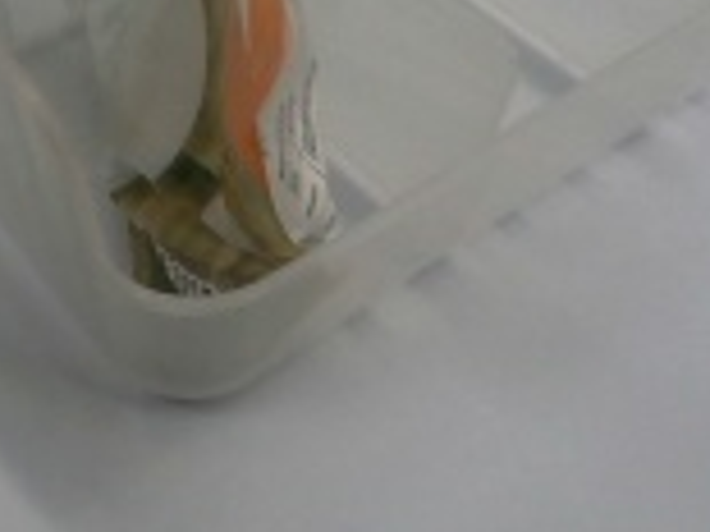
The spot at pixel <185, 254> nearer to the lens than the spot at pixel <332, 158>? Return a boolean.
true
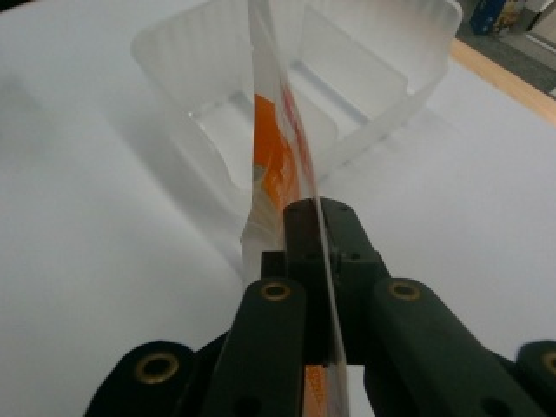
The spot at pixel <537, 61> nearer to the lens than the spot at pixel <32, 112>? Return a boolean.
false
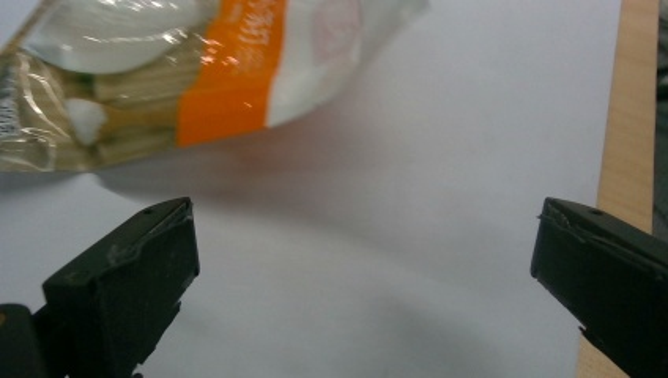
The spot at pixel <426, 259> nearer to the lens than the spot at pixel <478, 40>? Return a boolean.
true
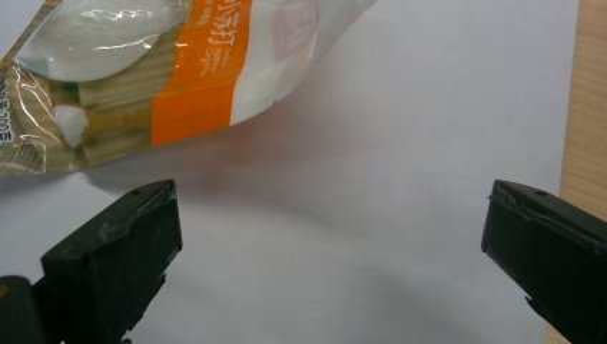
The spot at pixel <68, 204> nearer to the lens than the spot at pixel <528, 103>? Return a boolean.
true
